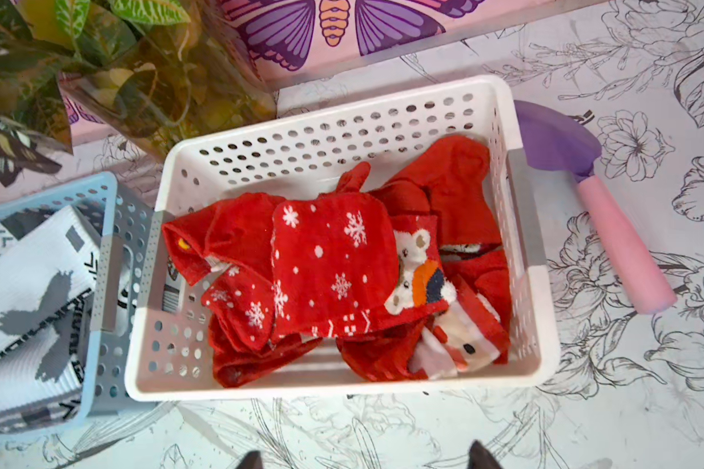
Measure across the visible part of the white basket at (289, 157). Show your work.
Real size ≈ 29.5 cm
Edges: (146, 251), (539, 228)
Size in pixels = sqrt((539 - 146)^2 + (251 - 228)^2) = 394 px
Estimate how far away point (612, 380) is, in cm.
27.4
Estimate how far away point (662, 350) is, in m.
0.272
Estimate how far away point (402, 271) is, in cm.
28.8
